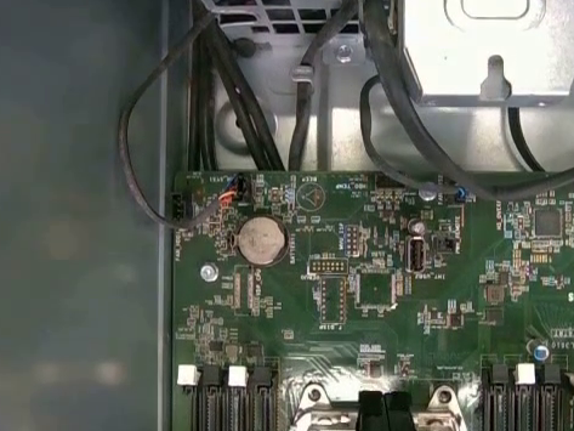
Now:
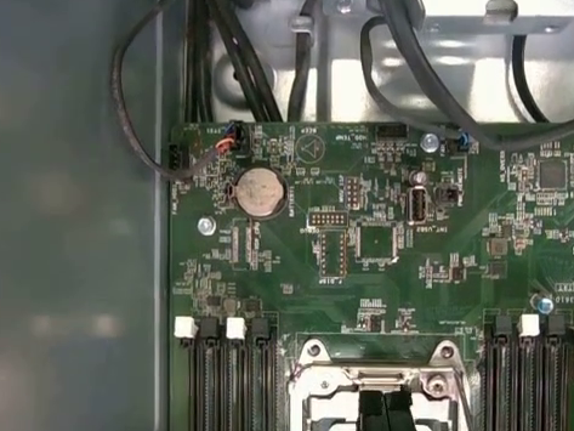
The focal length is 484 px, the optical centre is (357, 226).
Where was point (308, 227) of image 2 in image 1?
[309, 274]
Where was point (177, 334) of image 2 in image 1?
[180, 382]
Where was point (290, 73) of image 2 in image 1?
[291, 120]
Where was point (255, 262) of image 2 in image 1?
[257, 308]
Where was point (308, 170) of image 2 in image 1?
[309, 218]
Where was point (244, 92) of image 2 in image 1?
[246, 139]
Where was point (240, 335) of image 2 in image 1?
[242, 383]
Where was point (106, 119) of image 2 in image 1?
[112, 178]
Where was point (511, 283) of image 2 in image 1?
[508, 329]
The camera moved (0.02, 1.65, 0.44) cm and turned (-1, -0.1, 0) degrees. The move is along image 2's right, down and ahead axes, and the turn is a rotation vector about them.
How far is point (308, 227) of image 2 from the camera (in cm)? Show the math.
Same point in image 1: (309, 274)
Lens distortion: small
Without the rotation = (309, 274) rotated by (1, 0.1, 0) degrees = (310, 265)
Shift in y = 265 - 227 = 38 px
Pixels from centre = 265 - 226 = 39 px
Depth = (focal length * move down - pixels from centre * move ahead) / shift = (484 * 1.65 - 39 * 0.44) / 38 = (798.6 - 17.16) / 38 = 781.44 / 38 = 20.6 cm
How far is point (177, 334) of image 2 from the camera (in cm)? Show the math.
Same point in image 1: (180, 382)
Lens distortion: small
Without the rotation = (180, 382) rotated by (1, 0.1, 0) degrees = (182, 373)
Shift in y = 373 - 334 = 39 px
Pixels from centre = 373 - 226 = 147 px
Depth = (focal length * move down - pixels from centre * move ahead) / shift = (484 * 1.65 - 147 * 0.44) / 39 = (798.6 - 64.68) / 39 = 733.92 / 39 = 18.8 cm
